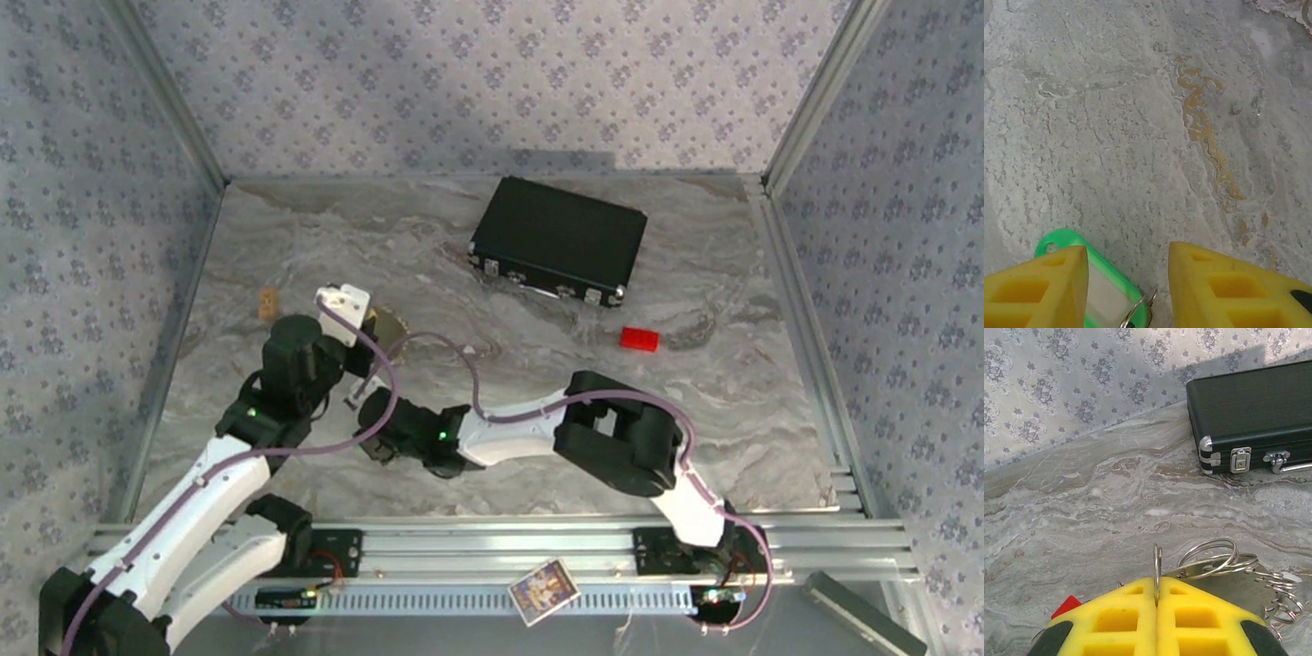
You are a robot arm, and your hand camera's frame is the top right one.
sideways offset the green key located at (1104, 288) vs gripper
8 millimetres left
How much more forward travel do the fingers need to be level with the green key located at (1104, 288)?
9 millimetres
For the tool to point directly at the green key located at (1104, 288), does it move up or down in the camera picture?
down
